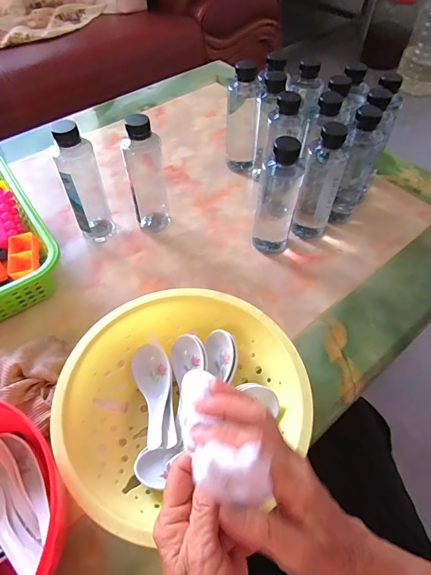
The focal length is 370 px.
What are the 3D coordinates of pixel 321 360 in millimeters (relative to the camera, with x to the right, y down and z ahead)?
(133, 92, 459)

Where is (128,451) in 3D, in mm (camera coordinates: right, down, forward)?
(-94, 177, 395)

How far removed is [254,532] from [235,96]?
586 millimetres

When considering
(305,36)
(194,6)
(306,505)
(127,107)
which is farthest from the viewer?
(305,36)

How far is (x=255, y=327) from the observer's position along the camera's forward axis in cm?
43.0

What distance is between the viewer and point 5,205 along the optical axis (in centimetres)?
50.5

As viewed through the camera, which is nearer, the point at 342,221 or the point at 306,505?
the point at 306,505

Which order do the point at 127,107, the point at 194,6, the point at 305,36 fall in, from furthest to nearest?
the point at 305,36 → the point at 194,6 → the point at 127,107

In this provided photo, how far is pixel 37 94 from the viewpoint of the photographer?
1041mm

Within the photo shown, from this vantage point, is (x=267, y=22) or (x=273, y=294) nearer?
(x=273, y=294)

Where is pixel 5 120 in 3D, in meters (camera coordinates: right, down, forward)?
(-0.623, -0.495, 1.084)

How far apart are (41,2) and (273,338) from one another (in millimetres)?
1598

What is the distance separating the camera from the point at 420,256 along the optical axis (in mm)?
549

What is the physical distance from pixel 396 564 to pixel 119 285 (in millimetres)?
428

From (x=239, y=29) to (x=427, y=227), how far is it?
4.110ft

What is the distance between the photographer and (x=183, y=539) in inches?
9.59

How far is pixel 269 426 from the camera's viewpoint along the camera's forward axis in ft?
0.847

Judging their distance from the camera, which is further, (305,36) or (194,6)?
(305,36)

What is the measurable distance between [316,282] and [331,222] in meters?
0.124

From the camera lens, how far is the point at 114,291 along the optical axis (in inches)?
20.57

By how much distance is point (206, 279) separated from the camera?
52.8cm

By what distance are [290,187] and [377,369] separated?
0.257 metres

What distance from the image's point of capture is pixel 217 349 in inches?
17.49
